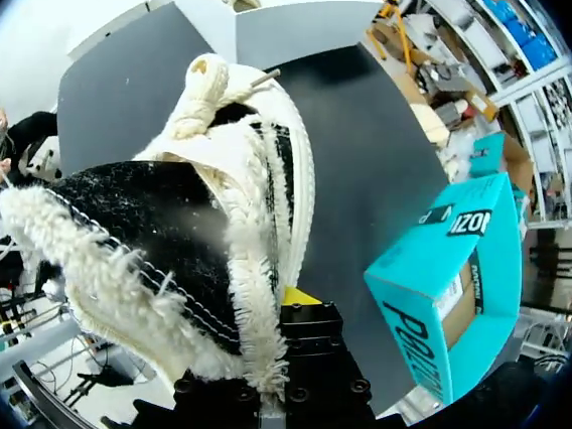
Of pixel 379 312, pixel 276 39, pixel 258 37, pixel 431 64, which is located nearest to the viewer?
pixel 258 37

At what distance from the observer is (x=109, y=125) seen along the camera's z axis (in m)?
0.255

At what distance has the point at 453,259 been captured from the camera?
186mm

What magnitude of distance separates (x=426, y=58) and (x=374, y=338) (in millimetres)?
2022

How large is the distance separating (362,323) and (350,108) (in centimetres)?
36.9

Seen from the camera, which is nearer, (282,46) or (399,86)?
(282,46)

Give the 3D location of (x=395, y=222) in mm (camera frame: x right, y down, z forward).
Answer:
(186, 14, 329)

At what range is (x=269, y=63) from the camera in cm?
29.4

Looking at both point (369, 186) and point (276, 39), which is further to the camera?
point (369, 186)

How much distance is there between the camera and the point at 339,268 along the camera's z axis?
0.308 meters

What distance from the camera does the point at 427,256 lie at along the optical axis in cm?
23.0

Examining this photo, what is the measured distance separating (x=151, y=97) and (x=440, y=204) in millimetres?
545

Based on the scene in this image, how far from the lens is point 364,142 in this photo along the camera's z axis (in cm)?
32.8

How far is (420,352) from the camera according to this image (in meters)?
0.238

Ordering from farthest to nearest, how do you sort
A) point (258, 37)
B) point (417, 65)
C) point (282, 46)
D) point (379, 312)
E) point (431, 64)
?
point (417, 65) → point (431, 64) → point (379, 312) → point (282, 46) → point (258, 37)

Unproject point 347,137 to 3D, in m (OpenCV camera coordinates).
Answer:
(0.102, -0.125, 0.323)

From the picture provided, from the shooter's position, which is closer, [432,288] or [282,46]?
[432,288]

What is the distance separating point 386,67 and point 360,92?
4.810 ft

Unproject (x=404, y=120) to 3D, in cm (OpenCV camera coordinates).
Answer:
(23.8, -18.4, 34.7)

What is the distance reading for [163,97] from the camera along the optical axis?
0.901 feet

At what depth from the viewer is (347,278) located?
0.309 meters

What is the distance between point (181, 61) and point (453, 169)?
1.429 metres

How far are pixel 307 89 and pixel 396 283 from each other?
1.069ft
